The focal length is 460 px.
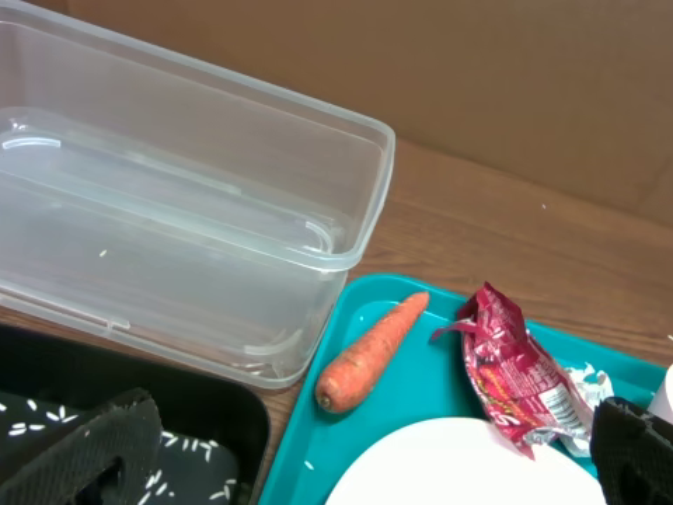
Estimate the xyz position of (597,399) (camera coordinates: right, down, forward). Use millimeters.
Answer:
(165, 92, 271)

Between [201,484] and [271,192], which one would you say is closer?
[201,484]

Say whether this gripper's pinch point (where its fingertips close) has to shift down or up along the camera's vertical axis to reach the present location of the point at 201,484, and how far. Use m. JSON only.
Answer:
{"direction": "down", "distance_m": 0.077}

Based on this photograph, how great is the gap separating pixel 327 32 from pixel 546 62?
0.854 ft

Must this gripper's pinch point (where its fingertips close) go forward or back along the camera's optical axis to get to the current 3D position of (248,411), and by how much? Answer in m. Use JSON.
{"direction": "forward", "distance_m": 0.124}

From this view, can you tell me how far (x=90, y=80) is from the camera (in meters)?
0.367

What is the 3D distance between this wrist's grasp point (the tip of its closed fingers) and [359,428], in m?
0.180

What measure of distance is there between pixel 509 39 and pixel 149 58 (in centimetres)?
38.6

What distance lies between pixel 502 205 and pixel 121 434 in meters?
0.502

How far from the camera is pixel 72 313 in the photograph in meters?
0.280

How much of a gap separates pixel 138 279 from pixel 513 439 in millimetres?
227

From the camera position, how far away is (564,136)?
21.73 inches

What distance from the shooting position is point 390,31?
0.529 metres

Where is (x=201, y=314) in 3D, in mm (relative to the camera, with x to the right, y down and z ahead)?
(-80, 37, 280)

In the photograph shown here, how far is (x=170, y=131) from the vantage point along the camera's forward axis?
1.238ft

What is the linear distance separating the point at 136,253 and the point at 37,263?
3.69 inches

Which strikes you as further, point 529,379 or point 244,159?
point 244,159

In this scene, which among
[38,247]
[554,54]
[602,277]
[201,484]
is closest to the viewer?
[201,484]

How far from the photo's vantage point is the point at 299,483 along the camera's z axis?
0.761 feet

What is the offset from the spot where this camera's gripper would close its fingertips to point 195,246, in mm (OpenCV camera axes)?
(-73, -37, 127)

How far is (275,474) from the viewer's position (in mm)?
218

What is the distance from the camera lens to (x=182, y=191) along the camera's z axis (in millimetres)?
389

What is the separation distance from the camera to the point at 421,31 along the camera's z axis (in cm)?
52.2

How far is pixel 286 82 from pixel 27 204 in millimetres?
409

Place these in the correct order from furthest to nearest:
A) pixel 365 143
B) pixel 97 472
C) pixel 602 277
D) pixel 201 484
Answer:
1. pixel 602 277
2. pixel 365 143
3. pixel 201 484
4. pixel 97 472

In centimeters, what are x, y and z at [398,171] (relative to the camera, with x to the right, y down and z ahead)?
(7.3, -9.3, 52.4)

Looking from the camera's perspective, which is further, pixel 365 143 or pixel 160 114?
pixel 160 114
